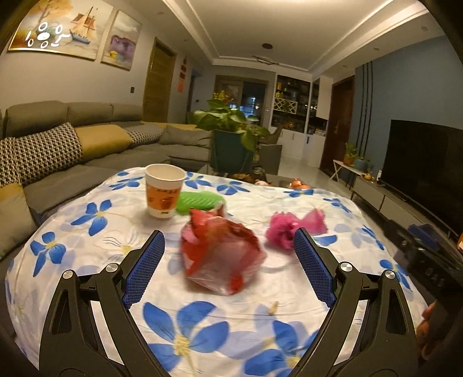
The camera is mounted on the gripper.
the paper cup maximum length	9.7 centimetres
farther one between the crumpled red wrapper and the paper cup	The paper cup
